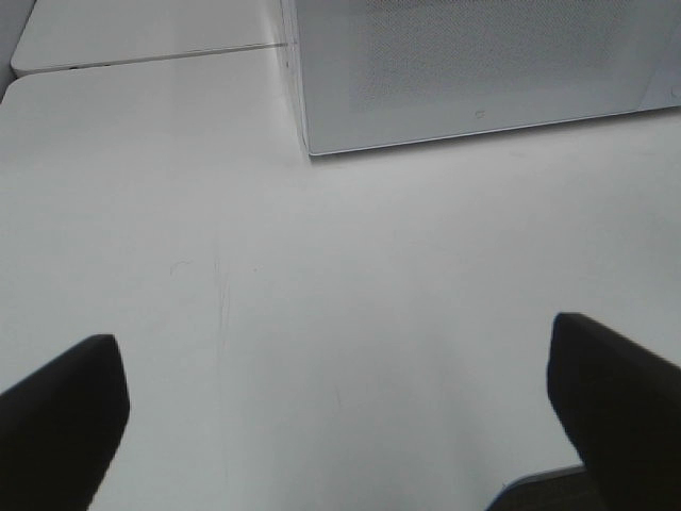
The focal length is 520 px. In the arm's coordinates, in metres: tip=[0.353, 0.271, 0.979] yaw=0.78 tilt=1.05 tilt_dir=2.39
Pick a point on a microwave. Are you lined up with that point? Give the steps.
Microwave: pixel (384, 71)
Going straight down, the gripper lands: below the picture
Gap right in the picture ≈ 0.034 m
Gap up in the picture ≈ 0.349 m
Picture right, in the arm's axes = (cos(yaw), sin(yaw)) = (cos(0.78), sin(0.78)) = (0.711, 0.703)
Picture up, in the arm's axes = (-sin(yaw), cos(yaw)) = (-0.703, 0.711)
Move = gap right × picture right + gap up × picture up = 0.034 × (0.711, 0.703) + 0.349 × (-0.703, 0.711) = (-0.221, 0.272) m
Goal = tip + move = (0.353, 0.271) + (-0.221, 0.272) = (0.132, 0.543) m
Distance to move = √((-0.221)² + 0.272²) = 0.350 m
Lined up (within 0.02 m)? 0.350 ≥ 0.02, so no
